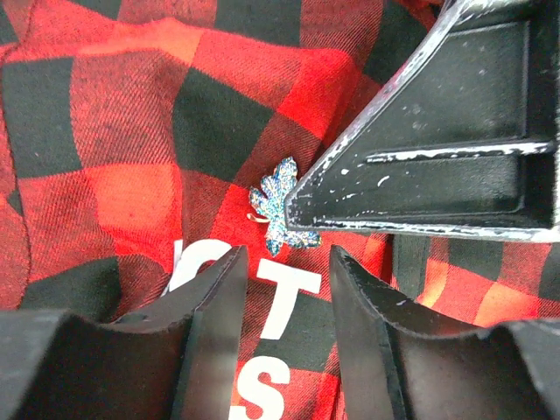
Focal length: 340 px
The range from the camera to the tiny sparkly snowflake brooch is 15.5 cm.
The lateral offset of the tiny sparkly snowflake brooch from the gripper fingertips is 0.5 cm left.
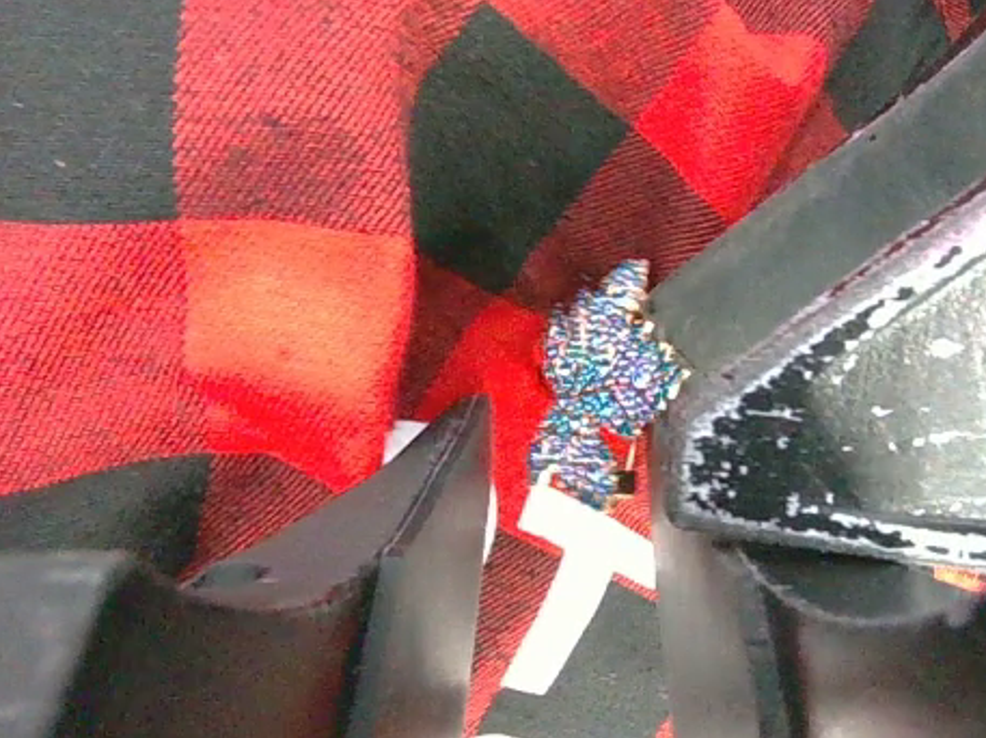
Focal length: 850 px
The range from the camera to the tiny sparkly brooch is 15.2 cm.
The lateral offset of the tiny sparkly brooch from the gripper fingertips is 0.9 cm right.
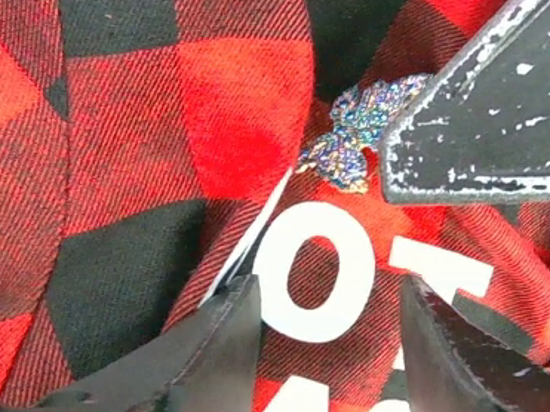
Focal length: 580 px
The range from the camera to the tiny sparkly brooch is 15.0 cm.
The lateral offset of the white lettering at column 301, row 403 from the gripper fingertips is 0.6 cm left.
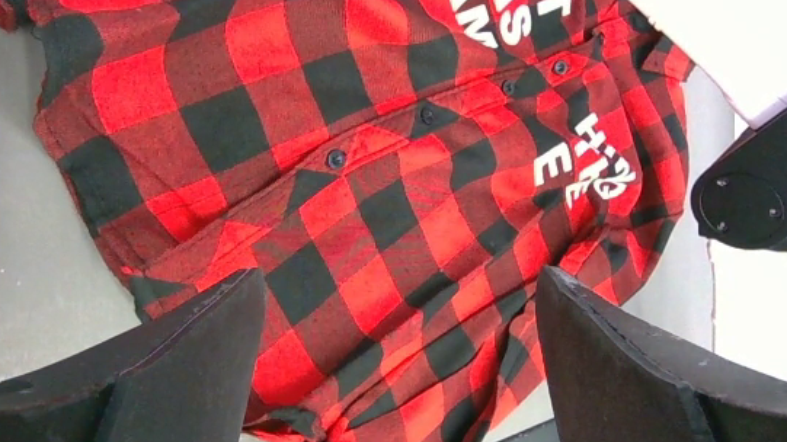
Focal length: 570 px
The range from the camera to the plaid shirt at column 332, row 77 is 36.2 cm.
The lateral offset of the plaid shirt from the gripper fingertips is 4.2 cm left.
